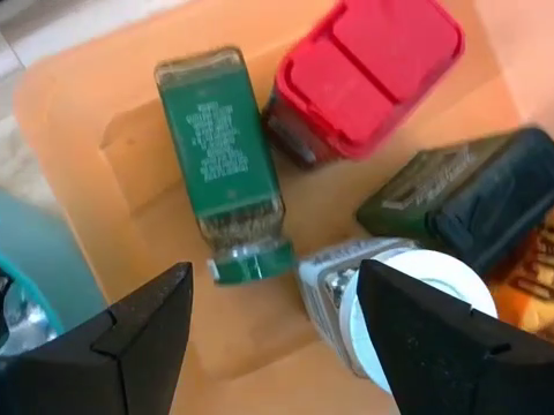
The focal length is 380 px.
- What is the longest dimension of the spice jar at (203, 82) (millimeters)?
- approx. 100 millimetres
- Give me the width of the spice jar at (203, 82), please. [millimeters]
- approx. 38 millimetres
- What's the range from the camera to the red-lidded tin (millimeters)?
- approx. 123 millimetres
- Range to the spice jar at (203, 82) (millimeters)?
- approx. 158 millimetres
